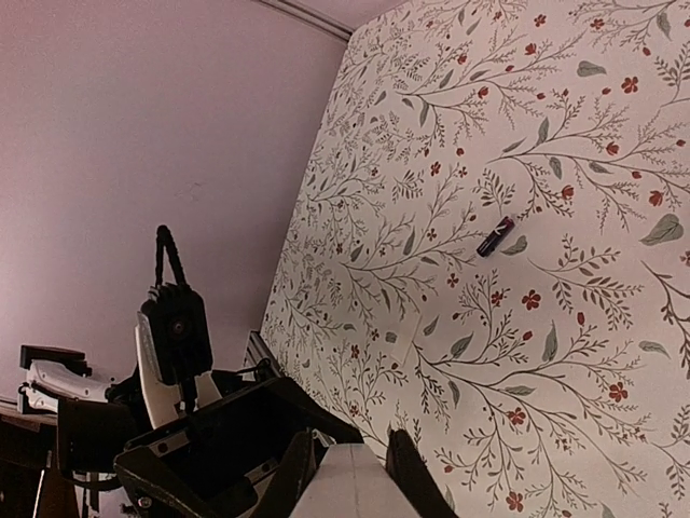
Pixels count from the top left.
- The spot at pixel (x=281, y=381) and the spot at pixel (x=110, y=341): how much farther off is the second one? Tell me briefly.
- The spot at pixel (x=110, y=341) is 44.1 centimeters farther back.
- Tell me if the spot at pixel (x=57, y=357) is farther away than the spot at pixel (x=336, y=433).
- yep
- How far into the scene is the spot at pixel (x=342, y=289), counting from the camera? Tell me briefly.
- Depth: 52.6 centimeters.
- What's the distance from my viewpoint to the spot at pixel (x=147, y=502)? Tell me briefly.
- 13.6 centimeters, roughly.
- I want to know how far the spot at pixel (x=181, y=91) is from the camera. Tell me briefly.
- Its depth is about 63.8 centimeters.
